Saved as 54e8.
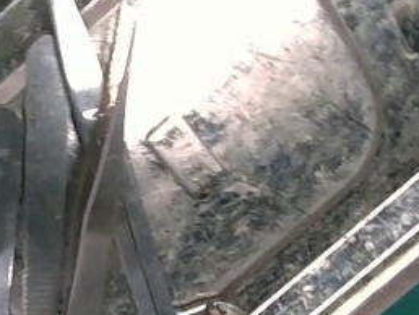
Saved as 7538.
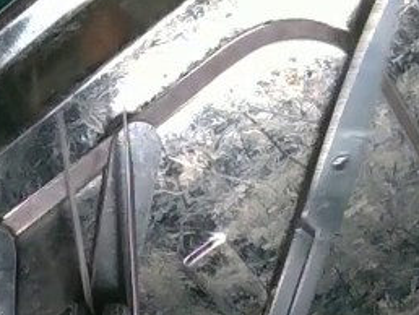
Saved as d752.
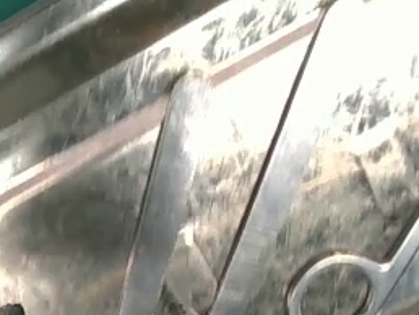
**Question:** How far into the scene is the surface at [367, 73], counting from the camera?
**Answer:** About 16.5 cm.

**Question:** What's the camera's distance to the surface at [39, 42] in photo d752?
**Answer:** About 14.6 cm.

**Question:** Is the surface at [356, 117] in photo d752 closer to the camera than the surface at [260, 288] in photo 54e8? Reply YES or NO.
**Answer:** YES.

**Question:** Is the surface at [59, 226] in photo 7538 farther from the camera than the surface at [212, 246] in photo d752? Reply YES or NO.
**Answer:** NO.

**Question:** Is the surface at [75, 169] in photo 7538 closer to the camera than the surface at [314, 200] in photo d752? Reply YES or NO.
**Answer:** YES.

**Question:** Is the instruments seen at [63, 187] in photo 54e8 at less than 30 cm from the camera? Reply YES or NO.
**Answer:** YES.

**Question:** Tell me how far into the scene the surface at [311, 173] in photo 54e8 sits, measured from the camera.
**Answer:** About 19.2 cm.

